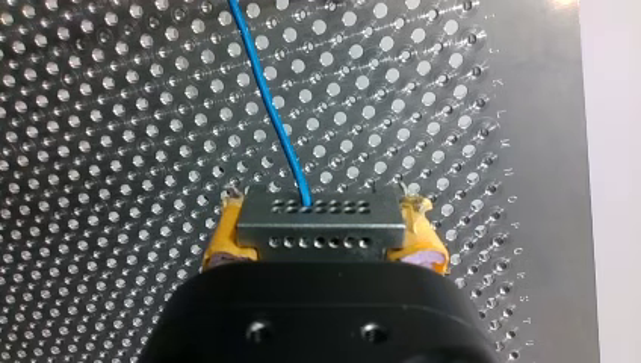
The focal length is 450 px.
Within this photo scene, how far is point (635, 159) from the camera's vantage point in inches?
11.99

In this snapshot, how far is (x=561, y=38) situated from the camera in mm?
274

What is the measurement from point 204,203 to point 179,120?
0.221 feet

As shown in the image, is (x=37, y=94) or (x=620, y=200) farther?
(x=37, y=94)

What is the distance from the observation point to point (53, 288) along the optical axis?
1.348ft

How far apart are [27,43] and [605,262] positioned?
45.3 centimetres

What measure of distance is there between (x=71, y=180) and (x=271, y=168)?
0.551 feet

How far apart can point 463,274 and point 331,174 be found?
12.4 centimetres

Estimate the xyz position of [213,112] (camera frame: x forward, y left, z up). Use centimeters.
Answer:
(32.8, 7.6, 5.3)

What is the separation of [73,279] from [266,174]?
0.211 m

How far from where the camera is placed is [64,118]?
349 mm

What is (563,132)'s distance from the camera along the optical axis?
0.293 metres

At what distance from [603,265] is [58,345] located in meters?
0.480

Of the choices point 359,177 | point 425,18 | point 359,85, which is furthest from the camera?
point 359,177

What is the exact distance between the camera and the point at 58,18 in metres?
0.322

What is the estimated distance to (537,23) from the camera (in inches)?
10.78

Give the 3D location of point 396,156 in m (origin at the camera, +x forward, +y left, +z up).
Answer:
(0.317, -0.055, 0.021)

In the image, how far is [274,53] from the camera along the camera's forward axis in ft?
1.006

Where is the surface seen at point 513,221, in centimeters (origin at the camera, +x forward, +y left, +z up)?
(31.9, -13.7, -2.5)

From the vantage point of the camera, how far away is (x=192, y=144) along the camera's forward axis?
339 mm

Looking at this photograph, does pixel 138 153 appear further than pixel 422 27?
Yes

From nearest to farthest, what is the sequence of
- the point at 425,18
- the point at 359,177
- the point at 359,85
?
the point at 425,18, the point at 359,85, the point at 359,177
